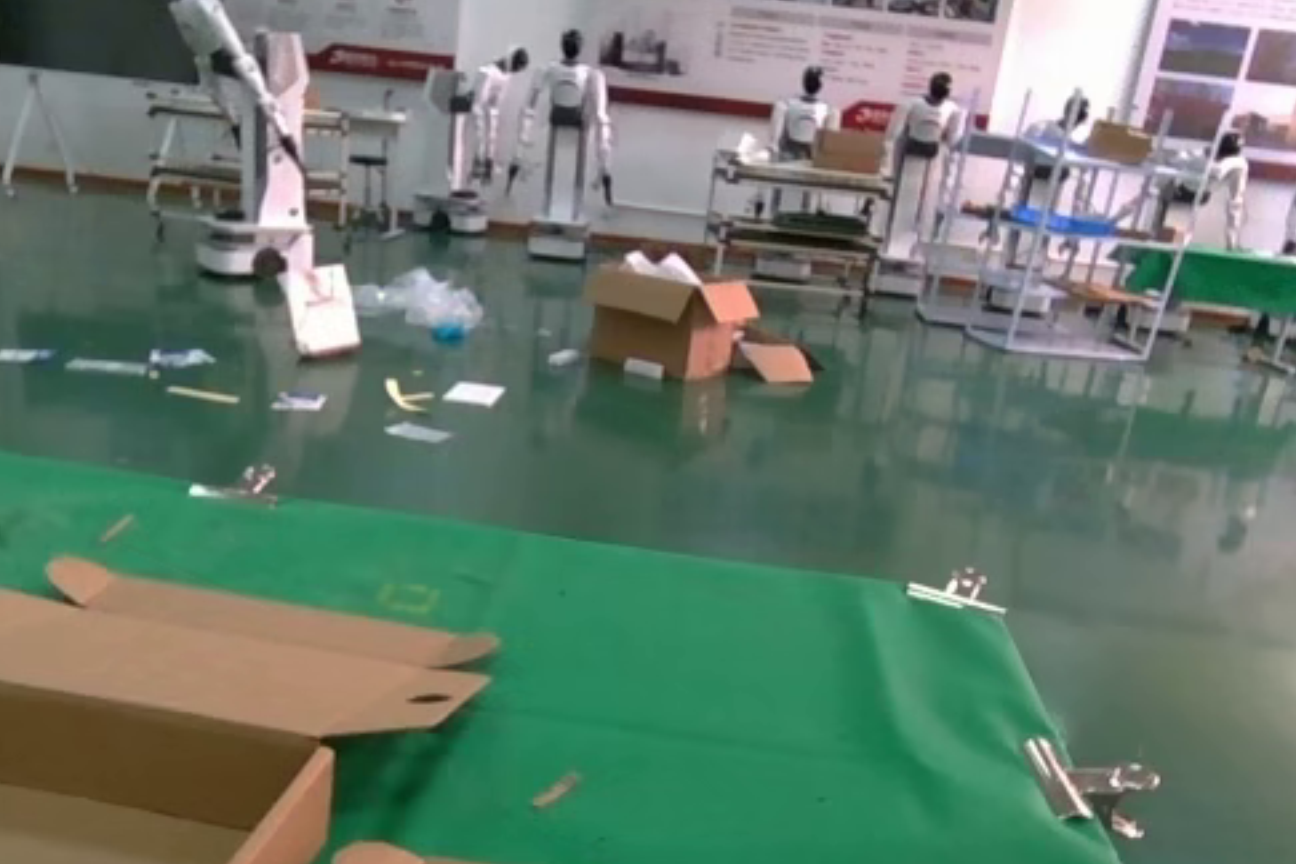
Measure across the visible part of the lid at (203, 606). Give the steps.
True size ≈ 29.4 cm
Edge pixels: (49, 578), (482, 658)
Size in pixels = √((482 − 49)² + (658 − 578)²) = 440 px
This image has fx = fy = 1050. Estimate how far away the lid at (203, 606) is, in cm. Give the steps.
Distance from the camera = focal length × true size ÷ size in pixels = 1050 × 29.4 ÷ 440 = 70.2 cm
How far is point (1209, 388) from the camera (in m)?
5.558
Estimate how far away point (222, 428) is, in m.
3.330
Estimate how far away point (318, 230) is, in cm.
693.3
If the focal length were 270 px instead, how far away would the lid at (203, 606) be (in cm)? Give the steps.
Distance from the camera = focal length × true size ÷ size in pixels = 270 × 29.4 ÷ 440 = 18.0 cm
